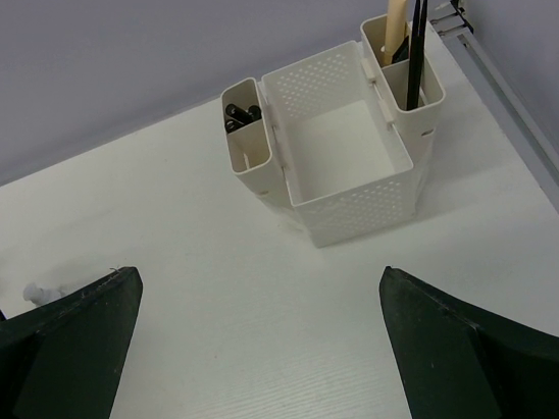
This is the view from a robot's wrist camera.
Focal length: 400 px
Depth reading at the spot at <315, 414>? Roughly is fine. Tell me briefly.
38 centimetres or so.
If I'm looking through this camera, how far away is the spot at <495, 324>? Roughly is fine. Tell me briefly.
It's about 9 centimetres away.
Find the depth of the spot at <484, 9>. Roughly is fine. Tell me briefly.
Estimated at 58 centimetres.
Tell me whether the spot at <83, 4> is closer to the camera than the spot at <4, 368>.
No
What depth would a depth sensor at the camera report for the spot at <151, 114>? Roughly is fine. Tell me briefly.
Its depth is about 69 centimetres.
How far off is the spot at <223, 15> from whoever took this picture? Roughly is fine. Tell me briefly.
The spot at <223, 15> sits about 57 centimetres away.
need distance the spot at <151, 114> to the spot at <4, 368>
Roughly is fine. Tell me briefly.
Roughly 68 centimetres.
